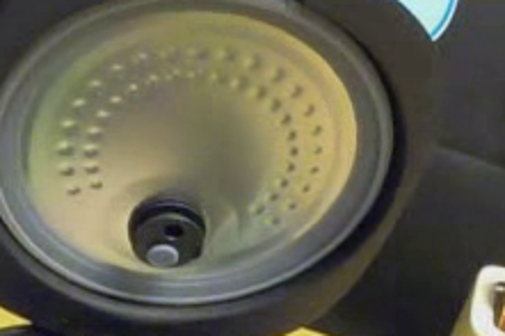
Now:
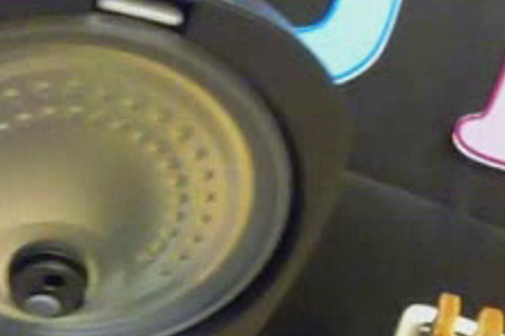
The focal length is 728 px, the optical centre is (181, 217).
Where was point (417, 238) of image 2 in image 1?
[488, 203]
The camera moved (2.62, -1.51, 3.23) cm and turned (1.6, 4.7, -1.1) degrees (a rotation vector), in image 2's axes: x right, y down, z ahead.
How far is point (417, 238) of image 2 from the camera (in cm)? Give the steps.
Match in image 1: (488, 203)
Lens distortion: too large to triangulate
Depth ≈ 76.0 cm
